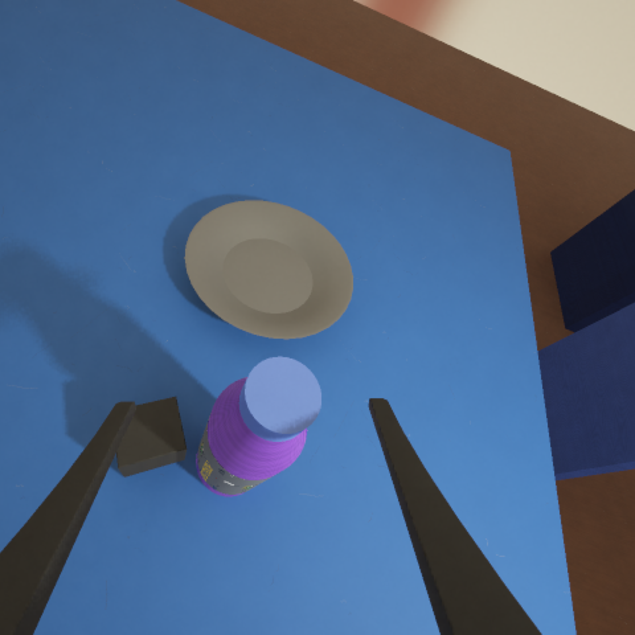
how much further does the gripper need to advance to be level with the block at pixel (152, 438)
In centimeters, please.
4.4cm.
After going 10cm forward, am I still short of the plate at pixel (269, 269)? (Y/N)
Y.
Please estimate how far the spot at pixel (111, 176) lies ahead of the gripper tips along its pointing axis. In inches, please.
10.6in.
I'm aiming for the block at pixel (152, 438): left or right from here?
Left.
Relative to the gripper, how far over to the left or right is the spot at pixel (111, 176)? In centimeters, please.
14.9cm left.
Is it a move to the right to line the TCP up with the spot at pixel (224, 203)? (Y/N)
N.
